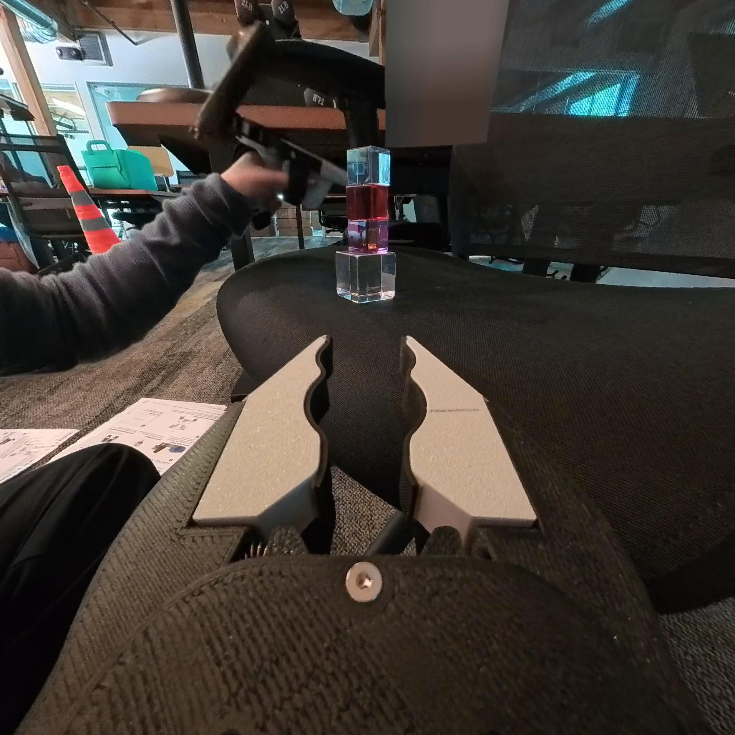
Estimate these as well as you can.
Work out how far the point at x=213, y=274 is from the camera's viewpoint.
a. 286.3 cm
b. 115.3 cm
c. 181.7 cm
a
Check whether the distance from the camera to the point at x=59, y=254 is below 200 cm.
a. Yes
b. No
b
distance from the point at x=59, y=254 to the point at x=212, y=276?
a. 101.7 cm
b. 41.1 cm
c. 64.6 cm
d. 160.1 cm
d
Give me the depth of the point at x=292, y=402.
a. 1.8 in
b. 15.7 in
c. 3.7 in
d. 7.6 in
c
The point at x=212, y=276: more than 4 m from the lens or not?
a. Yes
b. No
b
